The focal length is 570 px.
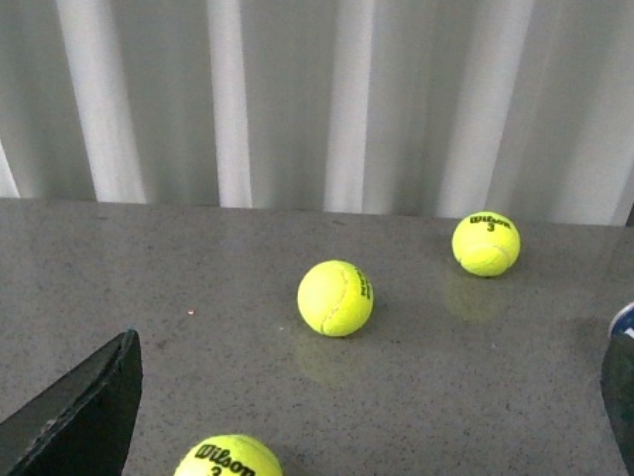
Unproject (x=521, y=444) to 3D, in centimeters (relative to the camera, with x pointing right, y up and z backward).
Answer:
(15.3, -15.4, -41.8)

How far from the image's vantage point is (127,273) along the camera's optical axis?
0.576 metres

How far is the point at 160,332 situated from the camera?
502mm

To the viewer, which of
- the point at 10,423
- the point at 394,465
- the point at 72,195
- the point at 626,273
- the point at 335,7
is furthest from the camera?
the point at 72,195

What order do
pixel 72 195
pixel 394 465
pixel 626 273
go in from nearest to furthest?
pixel 394 465 → pixel 626 273 → pixel 72 195

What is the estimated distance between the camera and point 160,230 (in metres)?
0.653

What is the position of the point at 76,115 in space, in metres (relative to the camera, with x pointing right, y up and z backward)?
(-0.284, 0.146, -0.664)

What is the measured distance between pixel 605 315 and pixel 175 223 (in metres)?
0.479

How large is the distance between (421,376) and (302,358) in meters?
0.101

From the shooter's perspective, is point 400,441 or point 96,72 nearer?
point 400,441

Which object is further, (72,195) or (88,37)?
(72,195)

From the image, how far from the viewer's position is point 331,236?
665 millimetres

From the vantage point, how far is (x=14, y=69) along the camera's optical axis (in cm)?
62.7

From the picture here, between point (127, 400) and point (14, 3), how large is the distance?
645mm

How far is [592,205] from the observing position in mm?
712

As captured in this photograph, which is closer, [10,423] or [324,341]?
[10,423]

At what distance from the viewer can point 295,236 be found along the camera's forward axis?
2.165 feet

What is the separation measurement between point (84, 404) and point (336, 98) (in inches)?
23.15

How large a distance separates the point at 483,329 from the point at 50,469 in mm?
502

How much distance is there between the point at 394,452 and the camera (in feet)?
1.330

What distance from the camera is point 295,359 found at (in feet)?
1.585

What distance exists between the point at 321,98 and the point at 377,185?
12.8cm

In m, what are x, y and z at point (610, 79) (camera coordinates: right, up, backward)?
(0.328, 0.177, -0.625)
